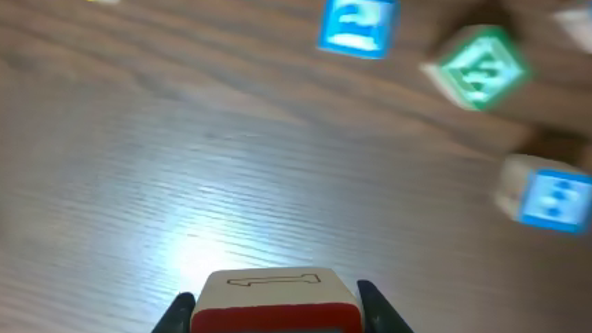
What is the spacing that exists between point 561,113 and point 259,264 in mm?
190

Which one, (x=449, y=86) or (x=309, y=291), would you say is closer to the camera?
(x=309, y=291)

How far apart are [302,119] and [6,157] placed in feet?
0.61

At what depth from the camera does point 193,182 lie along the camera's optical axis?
10.46 inches

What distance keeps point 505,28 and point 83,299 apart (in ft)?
1.00

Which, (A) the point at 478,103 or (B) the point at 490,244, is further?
(B) the point at 490,244

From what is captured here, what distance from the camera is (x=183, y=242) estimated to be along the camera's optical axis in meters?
0.28

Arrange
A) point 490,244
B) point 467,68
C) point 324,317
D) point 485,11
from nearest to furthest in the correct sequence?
point 324,317 < point 467,68 < point 485,11 < point 490,244

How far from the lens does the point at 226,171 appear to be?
26.3 centimetres

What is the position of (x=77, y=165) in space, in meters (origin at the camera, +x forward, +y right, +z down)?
(0.265, -0.134, 0.000)

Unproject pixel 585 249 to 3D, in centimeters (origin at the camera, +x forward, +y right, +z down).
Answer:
(27.0, 16.7, 4.8)

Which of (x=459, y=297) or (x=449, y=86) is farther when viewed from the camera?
(x=459, y=297)

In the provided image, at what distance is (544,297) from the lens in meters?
0.28

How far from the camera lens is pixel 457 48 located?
0.703 feet

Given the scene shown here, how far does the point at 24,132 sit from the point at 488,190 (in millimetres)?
277

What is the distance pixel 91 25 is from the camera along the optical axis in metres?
0.24

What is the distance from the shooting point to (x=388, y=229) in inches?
10.63

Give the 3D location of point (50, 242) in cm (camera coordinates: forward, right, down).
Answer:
(28.1, -16.1, 5.0)

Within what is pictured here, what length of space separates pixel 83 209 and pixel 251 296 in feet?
0.75

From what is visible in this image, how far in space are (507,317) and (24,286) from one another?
1.034 feet

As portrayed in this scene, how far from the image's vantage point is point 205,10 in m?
0.24

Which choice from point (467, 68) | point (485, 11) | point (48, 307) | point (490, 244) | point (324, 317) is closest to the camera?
point (324, 317)

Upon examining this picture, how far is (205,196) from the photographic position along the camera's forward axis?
0.27m
